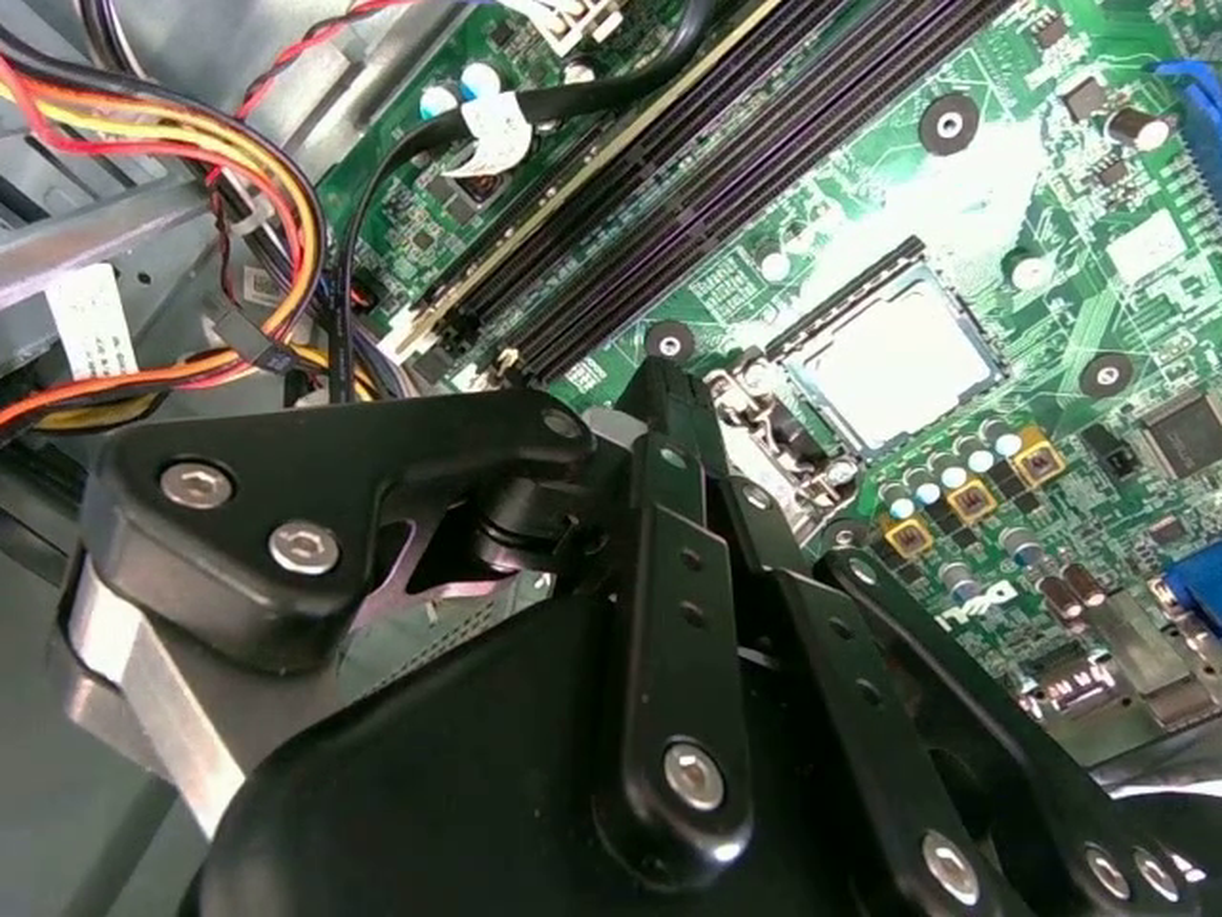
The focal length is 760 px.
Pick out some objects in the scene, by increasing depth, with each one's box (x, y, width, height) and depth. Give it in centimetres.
multicolored wire bundle: [0, 0, 414, 445]; 11.1 cm
black cable: [328, 0, 390, 401]; 13.8 cm
black RAM slot: [443, 0, 412, 336]; 14.4 cm
black RAM slot: [510, 0, 500, 382]; 14.7 cm
green motherboard: [363, 0, 859, 728]; 17.3 cm
blue connector: [1165, 543, 57, 93]; 20.2 cm

